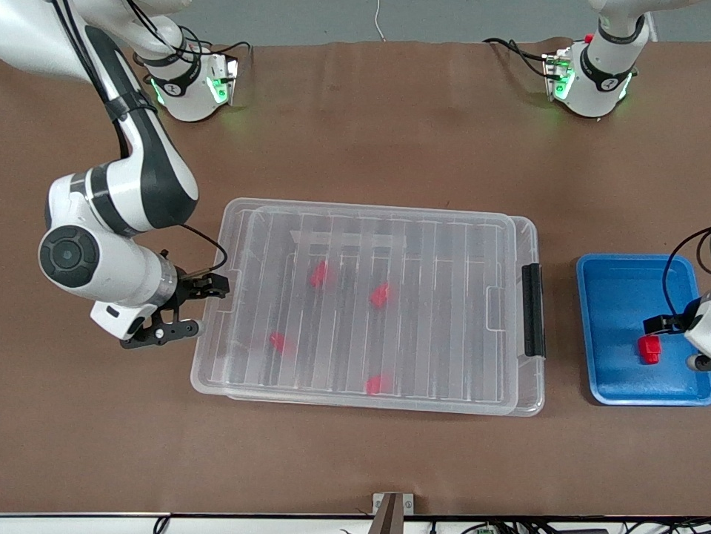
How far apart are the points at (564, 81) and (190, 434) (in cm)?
123.9
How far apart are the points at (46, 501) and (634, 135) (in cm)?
157.6
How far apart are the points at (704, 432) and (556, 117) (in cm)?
81.4
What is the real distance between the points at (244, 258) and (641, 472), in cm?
90.2
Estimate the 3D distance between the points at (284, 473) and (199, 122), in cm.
91.1
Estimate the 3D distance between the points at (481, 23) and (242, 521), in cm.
244.4
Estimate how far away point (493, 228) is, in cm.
97.2
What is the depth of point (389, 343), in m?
0.90
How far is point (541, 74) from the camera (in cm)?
132.4
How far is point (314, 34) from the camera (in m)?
2.46
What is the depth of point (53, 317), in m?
1.12
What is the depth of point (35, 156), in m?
1.27
